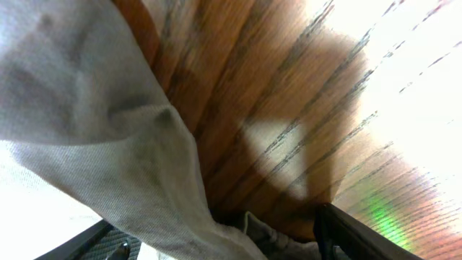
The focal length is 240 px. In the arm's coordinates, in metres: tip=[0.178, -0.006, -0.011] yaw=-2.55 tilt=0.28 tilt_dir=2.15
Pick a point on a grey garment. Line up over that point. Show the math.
Grey garment: pixel (92, 126)
Spot straight below the gripper: (228, 215)
Error right in the image ≈ -0.033 m
Error up in the image ≈ 0.052 m
Image right, in the arm's axes = (cos(yaw), sin(yaw)) = (cos(-2.55), sin(-2.55)) = (-0.830, -0.558)
Image up, in the arm's axes = (-sin(yaw), cos(yaw)) = (0.558, -0.830)
Move = error right × image right + error up × image up = -0.033 × (-0.830, -0.558) + 0.052 × (0.558, -0.830) = (0.056, -0.025) m
Goal = tip + move = (0.178, -0.006) + (0.056, -0.025) = (0.234, -0.031) m
Distance to move = √(0.056² + (-0.025)²) = 0.061 m
Lined up to begin with (within 0.02 m)? 0.061 ≥ 0.02, so no
